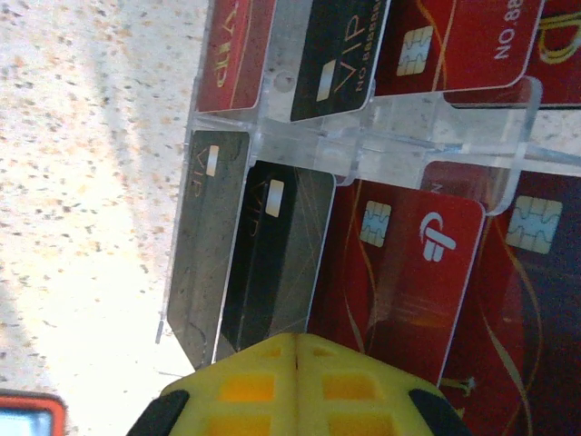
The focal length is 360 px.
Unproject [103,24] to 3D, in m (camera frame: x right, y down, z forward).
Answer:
(-0.077, -0.081, 0.144)

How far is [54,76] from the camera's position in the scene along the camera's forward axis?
0.145 meters

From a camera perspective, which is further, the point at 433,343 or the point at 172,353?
the point at 172,353

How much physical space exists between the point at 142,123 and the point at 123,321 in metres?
0.090

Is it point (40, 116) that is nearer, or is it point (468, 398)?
point (468, 398)

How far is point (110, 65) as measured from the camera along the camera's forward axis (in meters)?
0.146

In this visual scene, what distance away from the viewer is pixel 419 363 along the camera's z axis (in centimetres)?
7.6

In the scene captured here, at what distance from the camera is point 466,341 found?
78 mm

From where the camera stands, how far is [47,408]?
16.5 cm

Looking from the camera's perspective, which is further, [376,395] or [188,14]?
[188,14]

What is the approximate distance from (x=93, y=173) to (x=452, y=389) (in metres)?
0.154

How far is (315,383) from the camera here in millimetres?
67

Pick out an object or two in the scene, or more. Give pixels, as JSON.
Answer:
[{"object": "clear acrylic rack", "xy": [363, 136]}, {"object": "credit cards", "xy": [273, 254]}]

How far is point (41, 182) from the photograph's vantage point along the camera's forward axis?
5.97 inches

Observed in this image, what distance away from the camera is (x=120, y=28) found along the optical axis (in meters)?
0.144

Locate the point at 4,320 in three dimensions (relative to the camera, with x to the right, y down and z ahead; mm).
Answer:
(-131, 45, 160)

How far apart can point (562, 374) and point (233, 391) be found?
0.062m

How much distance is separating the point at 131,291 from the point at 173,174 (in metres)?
0.057
